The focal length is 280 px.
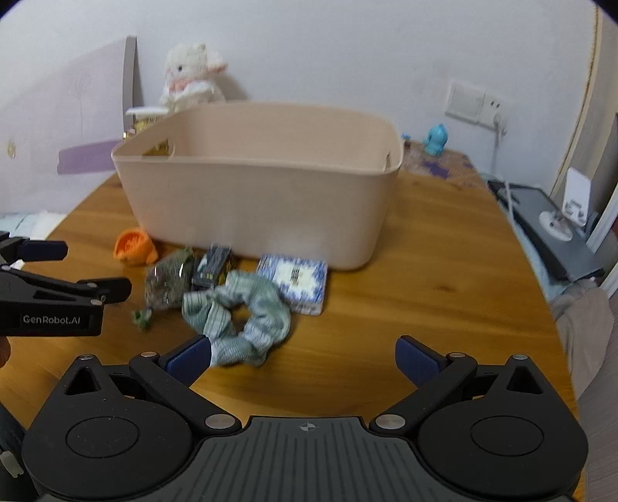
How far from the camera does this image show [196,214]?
0.822 ft

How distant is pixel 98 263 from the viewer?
0.937ft

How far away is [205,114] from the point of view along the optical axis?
35.6 cm

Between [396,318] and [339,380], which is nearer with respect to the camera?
[339,380]

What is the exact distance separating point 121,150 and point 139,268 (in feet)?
0.440

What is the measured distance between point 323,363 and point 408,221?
231 mm

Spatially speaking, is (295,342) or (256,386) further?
(295,342)

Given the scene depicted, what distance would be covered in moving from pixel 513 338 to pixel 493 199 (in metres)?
0.310

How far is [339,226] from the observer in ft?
0.771

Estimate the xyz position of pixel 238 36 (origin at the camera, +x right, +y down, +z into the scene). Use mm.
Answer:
(-152, -529, 476)

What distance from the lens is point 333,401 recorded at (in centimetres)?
19.8

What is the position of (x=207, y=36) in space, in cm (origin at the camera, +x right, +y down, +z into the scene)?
(-22.9, -54.7, 47.5)

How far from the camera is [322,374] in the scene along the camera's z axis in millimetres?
213

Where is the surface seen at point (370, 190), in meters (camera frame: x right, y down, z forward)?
(0.048, -0.061, 0.207)

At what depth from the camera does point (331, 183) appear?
203 mm

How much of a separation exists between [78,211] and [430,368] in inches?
20.70

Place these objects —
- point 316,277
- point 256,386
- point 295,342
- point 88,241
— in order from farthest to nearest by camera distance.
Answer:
point 88,241, point 316,277, point 295,342, point 256,386

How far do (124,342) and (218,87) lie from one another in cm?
62.2

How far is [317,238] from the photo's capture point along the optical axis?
248 mm

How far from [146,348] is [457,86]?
2.359 ft

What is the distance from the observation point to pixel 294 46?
0.487 m

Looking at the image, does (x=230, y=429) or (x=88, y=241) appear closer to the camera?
(x=230, y=429)

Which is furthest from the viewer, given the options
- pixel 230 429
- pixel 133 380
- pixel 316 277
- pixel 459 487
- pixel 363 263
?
pixel 363 263
